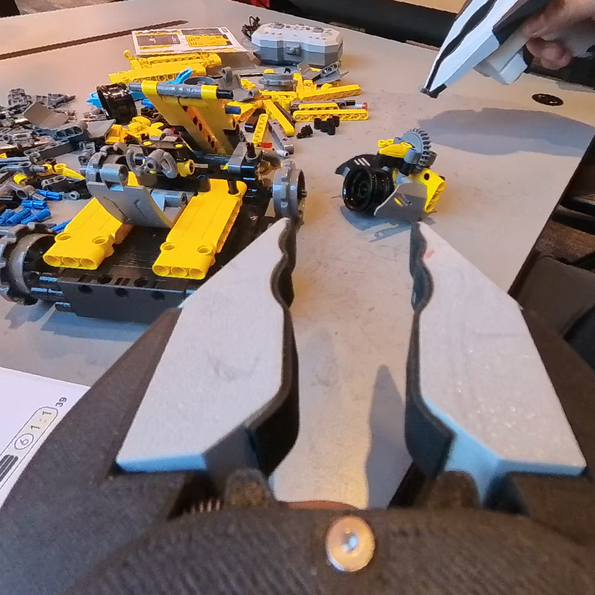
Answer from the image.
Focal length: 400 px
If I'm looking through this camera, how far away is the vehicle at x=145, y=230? 215 millimeters
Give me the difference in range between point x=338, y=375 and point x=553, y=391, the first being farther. 120 millimeters
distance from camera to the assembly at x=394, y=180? 253 millimeters
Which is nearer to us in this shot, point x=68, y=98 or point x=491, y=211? point x=491, y=211
